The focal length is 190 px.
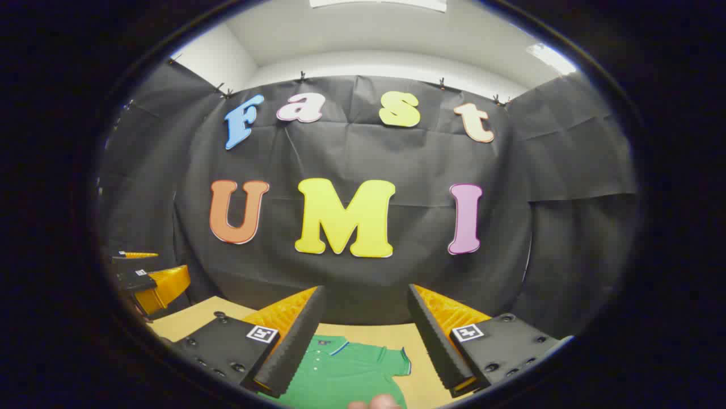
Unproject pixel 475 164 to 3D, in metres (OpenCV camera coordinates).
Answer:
(0.515, -0.233, 0.708)

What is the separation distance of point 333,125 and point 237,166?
0.474 m

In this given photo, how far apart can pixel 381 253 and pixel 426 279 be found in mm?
216

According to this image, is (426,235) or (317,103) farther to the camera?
(317,103)

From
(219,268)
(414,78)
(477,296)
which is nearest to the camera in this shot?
(219,268)

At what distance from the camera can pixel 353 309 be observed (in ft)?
1.958

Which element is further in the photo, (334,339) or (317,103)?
(317,103)

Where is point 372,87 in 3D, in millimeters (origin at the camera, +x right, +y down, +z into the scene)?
(51, -764, 805)

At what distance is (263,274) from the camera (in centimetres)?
58.8

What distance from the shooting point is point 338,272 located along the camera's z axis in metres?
0.603

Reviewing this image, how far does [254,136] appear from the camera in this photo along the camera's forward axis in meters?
0.662

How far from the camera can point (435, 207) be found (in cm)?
65.7

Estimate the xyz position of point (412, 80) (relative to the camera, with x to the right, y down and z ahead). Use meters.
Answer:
(0.302, -0.911, 0.839)

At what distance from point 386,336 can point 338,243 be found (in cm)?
43.6

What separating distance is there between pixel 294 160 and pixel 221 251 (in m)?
0.531

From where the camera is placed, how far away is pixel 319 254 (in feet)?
2.021

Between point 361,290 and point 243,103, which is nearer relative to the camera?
point 361,290

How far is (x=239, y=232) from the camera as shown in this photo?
589 mm

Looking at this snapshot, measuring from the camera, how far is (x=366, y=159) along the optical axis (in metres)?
0.703

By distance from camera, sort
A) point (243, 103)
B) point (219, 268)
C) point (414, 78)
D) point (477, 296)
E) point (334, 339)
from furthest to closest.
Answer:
point (414, 78)
point (243, 103)
point (477, 296)
point (219, 268)
point (334, 339)

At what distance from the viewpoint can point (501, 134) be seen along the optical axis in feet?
2.386

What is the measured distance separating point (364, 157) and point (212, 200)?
685 mm

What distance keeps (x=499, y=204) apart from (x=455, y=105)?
68.4 cm
